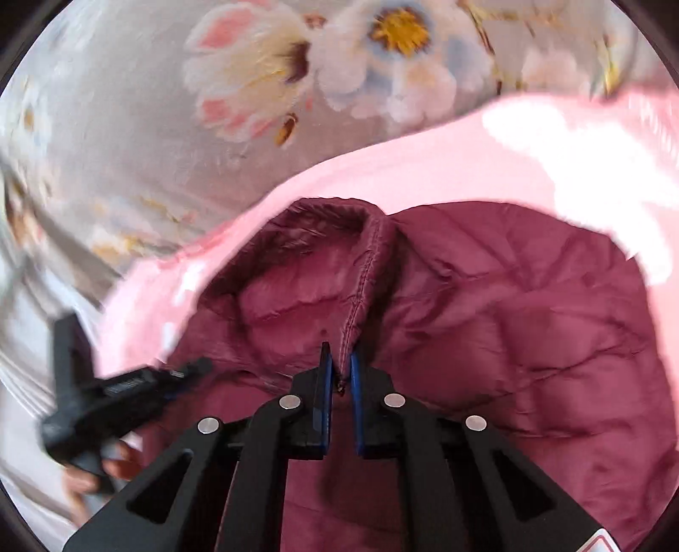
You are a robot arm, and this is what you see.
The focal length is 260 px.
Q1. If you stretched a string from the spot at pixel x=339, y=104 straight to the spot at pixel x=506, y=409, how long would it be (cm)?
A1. approx. 34.0 centimetres

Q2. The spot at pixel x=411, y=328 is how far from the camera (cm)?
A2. approx. 15.4 centimetres

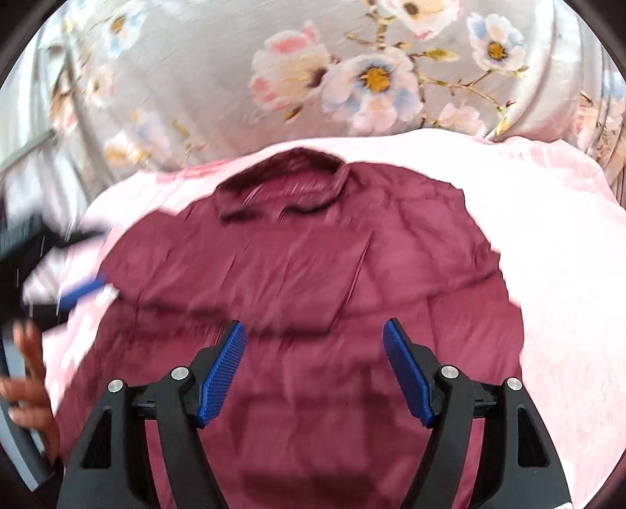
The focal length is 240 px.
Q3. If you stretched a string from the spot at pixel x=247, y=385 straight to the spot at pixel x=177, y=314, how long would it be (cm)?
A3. approx. 12.3 centimetres

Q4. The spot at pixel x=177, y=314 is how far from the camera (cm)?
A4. approx. 22.4 centimetres

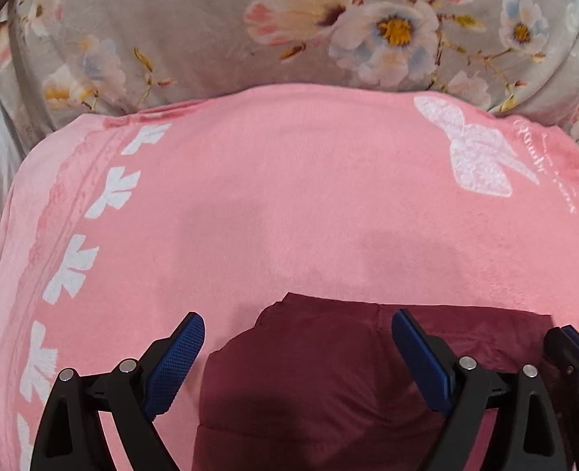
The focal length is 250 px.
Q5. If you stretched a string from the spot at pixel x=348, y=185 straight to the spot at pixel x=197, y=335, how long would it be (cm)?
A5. approx. 23.2 centimetres

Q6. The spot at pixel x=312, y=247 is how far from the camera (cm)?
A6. approx. 23.9 centimetres

